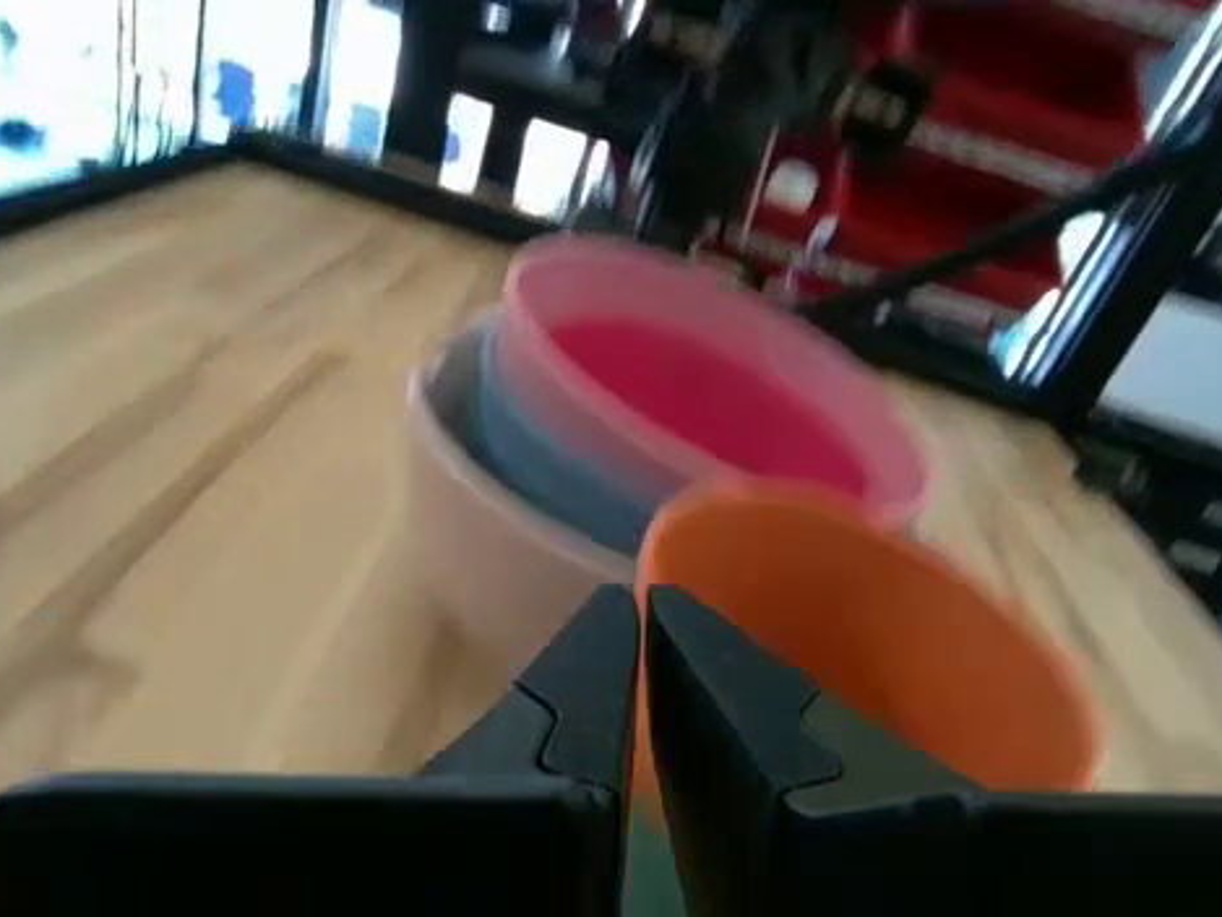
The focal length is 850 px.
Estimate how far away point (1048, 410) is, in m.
0.732
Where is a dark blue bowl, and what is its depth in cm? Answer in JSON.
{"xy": [525, 454], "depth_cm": 23.4}
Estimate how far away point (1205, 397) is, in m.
2.812
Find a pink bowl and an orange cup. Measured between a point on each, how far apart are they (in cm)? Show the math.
Pink bowl: at (681, 381), depth ~ 33.4 cm
Orange cup: at (848, 600), depth ~ 17.4 cm
Difference across the image ~ 6.4 cm
Depth difference = 33.4 - 17.4 = 16.0 cm
Distance = sqrt(difference across the image**2 + depth difference**2) = sqrt(6.4**2 + 16.0**2) = 17.2 cm
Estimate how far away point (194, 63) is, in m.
3.216
